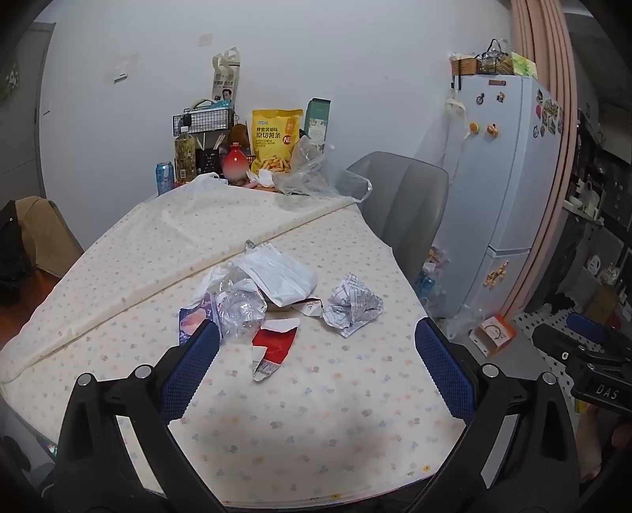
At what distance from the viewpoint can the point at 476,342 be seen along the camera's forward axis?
1140mm

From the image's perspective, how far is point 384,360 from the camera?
0.850ft

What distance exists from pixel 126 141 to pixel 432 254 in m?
1.804

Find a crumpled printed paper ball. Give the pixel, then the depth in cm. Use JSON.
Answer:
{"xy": [352, 308], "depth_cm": 27.6}

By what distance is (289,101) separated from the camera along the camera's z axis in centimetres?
95.7

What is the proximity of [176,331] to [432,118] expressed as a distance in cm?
143.1

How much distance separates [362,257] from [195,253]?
0.314 metres

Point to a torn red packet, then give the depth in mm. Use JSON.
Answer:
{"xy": [275, 347], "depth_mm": 255}

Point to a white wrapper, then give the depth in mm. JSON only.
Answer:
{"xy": [281, 278], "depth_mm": 304}

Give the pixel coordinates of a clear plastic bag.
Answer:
(316, 174)

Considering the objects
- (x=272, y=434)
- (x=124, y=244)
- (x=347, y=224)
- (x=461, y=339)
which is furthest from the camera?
(x=461, y=339)

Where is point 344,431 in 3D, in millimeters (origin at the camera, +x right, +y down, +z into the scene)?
(27, 167, 181)

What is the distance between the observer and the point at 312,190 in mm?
588

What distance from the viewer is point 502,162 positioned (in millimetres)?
793

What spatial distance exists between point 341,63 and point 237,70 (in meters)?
0.481

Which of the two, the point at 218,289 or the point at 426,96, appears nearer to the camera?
the point at 218,289

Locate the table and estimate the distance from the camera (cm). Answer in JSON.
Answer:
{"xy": [277, 426], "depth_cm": 18.1}

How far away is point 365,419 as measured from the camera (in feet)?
0.630

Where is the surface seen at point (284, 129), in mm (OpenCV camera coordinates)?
(-115, -461, 823)

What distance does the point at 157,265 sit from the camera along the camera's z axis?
36.6 centimetres

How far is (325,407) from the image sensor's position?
20.3 cm

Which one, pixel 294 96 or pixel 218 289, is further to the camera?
pixel 294 96
